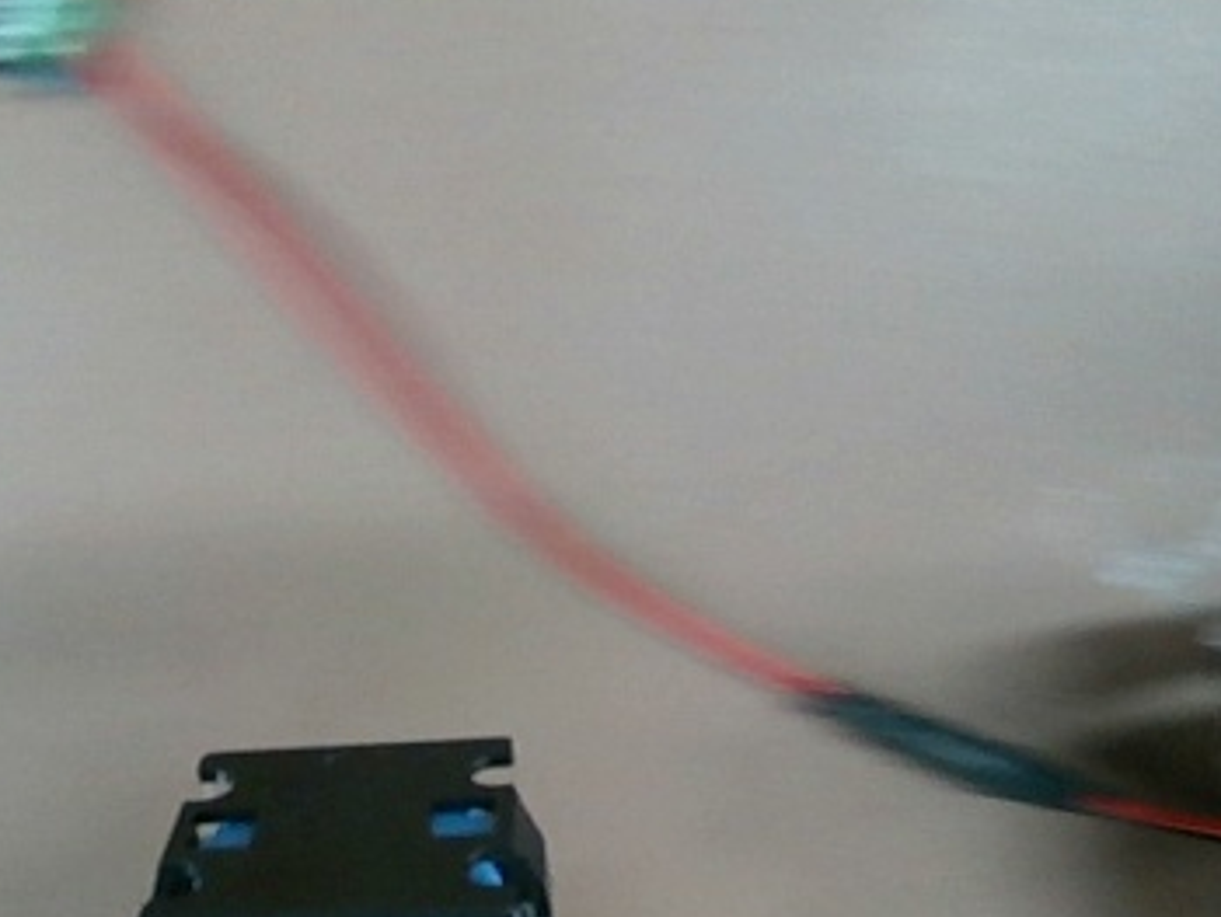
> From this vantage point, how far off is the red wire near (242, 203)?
About 10.4 inches
